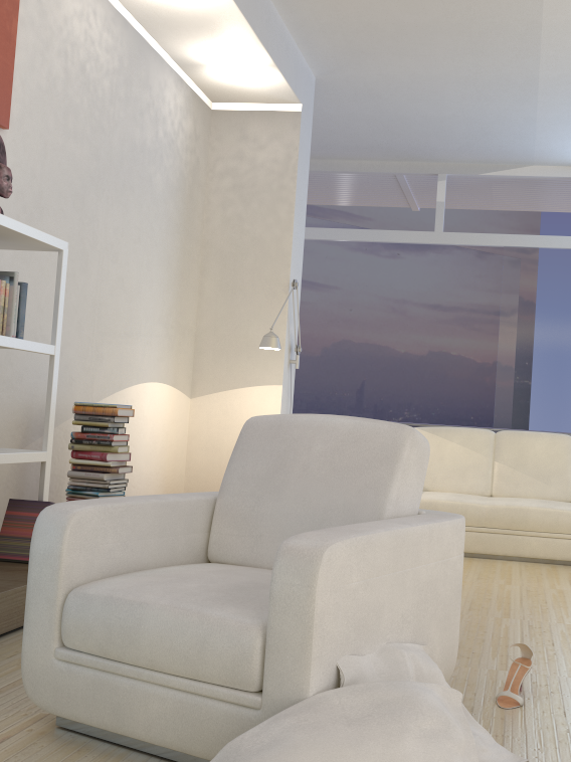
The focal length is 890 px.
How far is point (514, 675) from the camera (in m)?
2.797
